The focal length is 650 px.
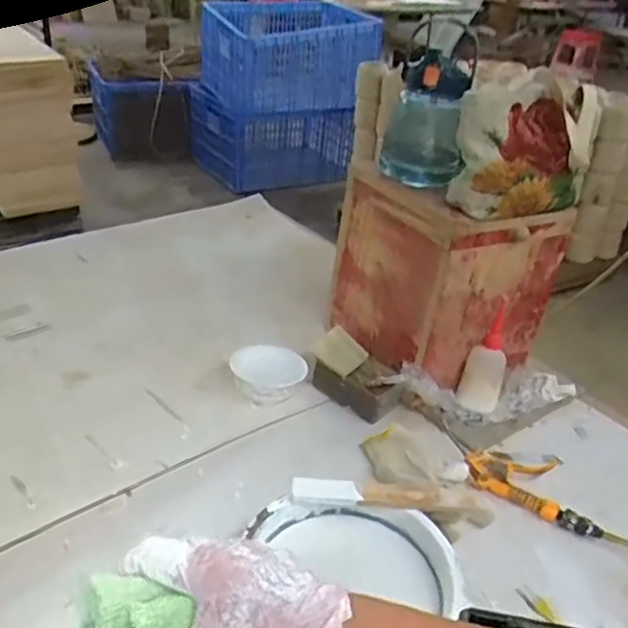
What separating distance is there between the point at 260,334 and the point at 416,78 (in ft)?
1.583

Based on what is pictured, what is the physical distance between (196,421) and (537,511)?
471mm

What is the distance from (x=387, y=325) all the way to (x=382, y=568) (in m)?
0.402

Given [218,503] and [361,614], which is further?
[218,503]

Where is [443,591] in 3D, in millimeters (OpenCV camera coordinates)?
(133, 284, 671)

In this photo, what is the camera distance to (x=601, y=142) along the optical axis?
2.620 meters

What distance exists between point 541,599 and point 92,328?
2.617 feet

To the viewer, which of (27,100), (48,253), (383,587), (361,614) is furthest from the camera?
(27,100)

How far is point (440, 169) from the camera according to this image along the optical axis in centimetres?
100.6

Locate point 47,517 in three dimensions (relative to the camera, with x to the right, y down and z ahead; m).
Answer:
(-0.309, 0.236, 0.760)

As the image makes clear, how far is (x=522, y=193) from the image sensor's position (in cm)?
87.6

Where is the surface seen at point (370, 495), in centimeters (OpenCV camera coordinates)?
(6.3, 20.3, 73.1)

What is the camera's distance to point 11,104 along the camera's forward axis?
2516 millimetres

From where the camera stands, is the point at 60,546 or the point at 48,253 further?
the point at 48,253

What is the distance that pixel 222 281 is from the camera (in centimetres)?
124.9

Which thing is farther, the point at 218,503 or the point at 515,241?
the point at 515,241

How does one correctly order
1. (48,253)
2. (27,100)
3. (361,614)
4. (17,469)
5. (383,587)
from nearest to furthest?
1. (361,614)
2. (383,587)
3. (17,469)
4. (48,253)
5. (27,100)

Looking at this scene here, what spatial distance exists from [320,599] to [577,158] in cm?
78.8

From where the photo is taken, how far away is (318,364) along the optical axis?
1000mm

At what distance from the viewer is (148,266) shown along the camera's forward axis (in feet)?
4.270

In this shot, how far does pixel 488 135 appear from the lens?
83.1 cm

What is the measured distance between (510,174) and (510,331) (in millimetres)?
285

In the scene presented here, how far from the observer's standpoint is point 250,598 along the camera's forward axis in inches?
12.58
